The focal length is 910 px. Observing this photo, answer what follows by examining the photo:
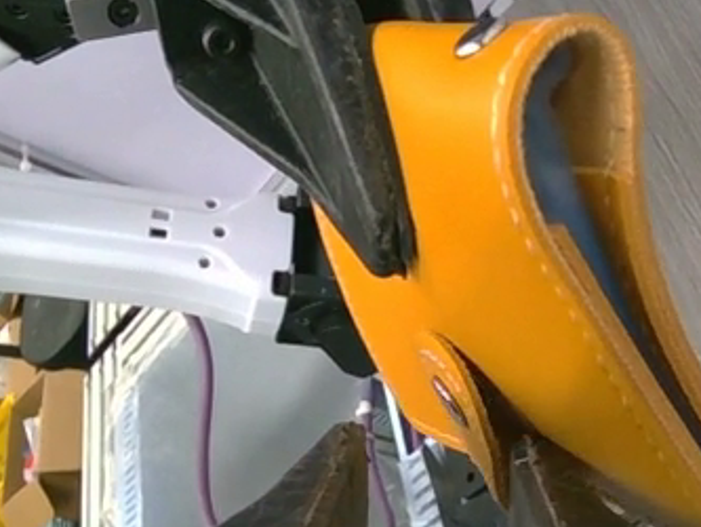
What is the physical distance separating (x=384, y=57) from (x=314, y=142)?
0.025 metres

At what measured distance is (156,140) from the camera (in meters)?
0.813

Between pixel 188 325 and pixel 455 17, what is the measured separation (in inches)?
31.53

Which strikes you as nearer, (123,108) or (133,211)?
(133,211)

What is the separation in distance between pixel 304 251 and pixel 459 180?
1.259 ft

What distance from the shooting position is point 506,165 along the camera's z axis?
9.1cm

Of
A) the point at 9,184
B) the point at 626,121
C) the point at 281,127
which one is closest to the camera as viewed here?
the point at 626,121

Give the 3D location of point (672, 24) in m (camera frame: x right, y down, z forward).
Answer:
(0.190, -0.141, 0.529)

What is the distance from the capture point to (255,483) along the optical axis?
0.727 meters

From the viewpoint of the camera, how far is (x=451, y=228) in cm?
11.0

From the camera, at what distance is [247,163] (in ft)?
2.763

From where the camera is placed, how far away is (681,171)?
0.487 meters

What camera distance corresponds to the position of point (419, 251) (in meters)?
0.125

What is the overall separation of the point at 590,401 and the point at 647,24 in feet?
1.627

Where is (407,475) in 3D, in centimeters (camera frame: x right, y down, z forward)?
(3.8, 13.7, 58.2)

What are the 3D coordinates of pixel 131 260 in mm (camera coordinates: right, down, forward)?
(-107, -1, 469)

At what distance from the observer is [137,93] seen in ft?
2.538

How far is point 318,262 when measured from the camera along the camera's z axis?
0.483 m

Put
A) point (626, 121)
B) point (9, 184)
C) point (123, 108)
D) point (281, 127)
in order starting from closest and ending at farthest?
point (626, 121)
point (281, 127)
point (9, 184)
point (123, 108)

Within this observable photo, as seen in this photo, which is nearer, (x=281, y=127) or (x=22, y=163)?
(x=281, y=127)

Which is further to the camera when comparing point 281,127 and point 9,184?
point 9,184

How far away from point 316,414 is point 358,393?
0.172 ft
